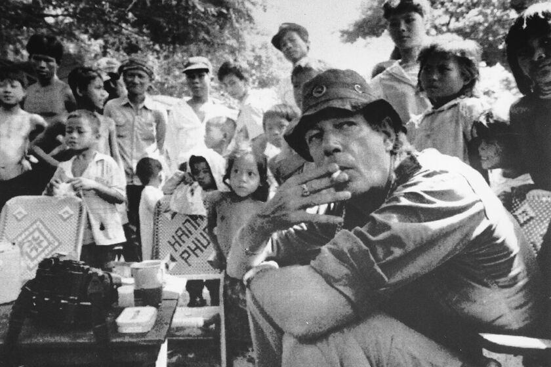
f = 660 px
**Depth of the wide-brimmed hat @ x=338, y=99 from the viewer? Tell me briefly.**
It's roughly 1.61 m from the lens.

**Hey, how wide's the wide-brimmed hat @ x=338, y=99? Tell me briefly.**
That'd be about 0.27 m.

